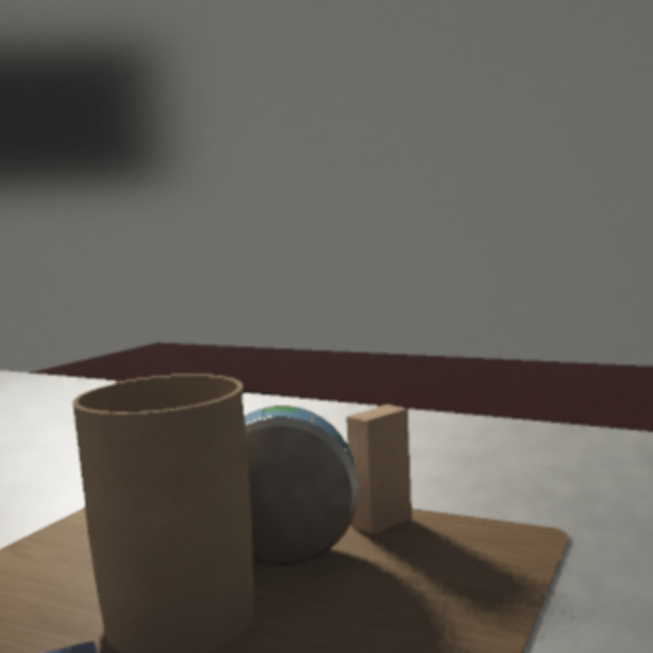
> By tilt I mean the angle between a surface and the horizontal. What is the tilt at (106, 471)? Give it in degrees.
About 90°.
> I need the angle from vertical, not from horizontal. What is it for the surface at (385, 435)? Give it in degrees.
About 0°.
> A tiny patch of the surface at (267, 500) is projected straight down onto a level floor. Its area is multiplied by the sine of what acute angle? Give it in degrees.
About 0°.
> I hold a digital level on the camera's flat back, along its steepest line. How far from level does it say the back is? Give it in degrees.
About 82°.
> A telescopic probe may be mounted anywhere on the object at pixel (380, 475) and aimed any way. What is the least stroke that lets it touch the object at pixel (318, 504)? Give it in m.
About 0.011 m.
